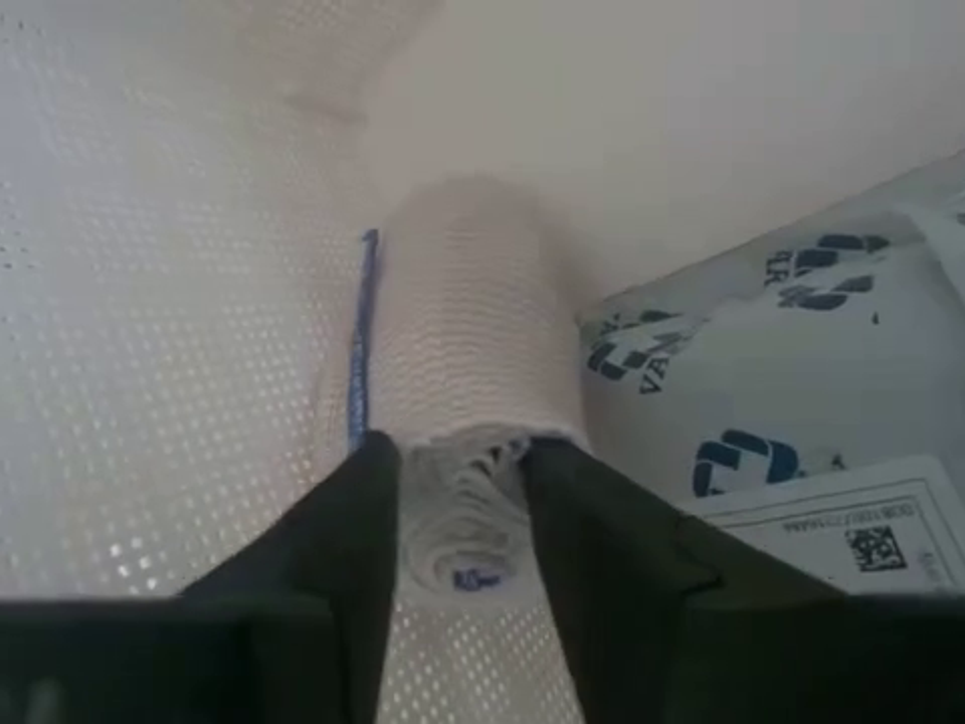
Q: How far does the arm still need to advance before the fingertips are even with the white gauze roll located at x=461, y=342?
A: 0.9 centimetres.
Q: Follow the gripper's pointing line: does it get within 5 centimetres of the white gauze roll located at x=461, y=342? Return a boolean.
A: True
